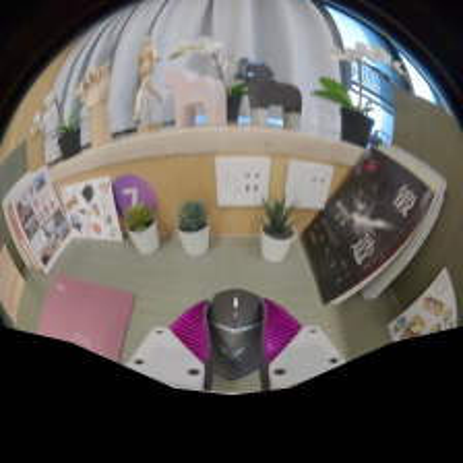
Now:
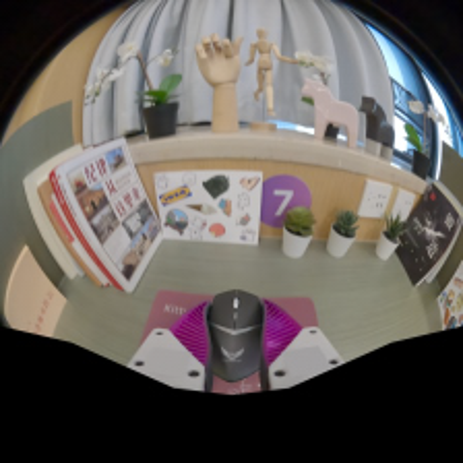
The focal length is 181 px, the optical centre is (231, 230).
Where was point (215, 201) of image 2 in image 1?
[89, 205]
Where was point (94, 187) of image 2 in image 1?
[26, 204]
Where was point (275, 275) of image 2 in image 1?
[120, 269]
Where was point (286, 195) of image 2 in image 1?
[132, 193]
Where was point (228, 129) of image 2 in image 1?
[99, 143]
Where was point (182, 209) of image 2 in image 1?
[76, 214]
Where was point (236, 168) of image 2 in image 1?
[95, 176]
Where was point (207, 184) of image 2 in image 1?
[84, 193]
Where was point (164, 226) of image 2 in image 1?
[72, 227]
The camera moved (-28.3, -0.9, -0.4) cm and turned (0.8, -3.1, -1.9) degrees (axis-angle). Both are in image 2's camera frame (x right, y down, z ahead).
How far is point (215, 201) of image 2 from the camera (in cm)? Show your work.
Match in image 1: (89, 205)
Lens distortion: too large to triangulate
Estimated depth ≈ 34.5 cm
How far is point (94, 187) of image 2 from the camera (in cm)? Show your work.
Match in image 1: (26, 204)
Lens distortion: too large to triangulate
Estimated depth ≈ 21.3 cm
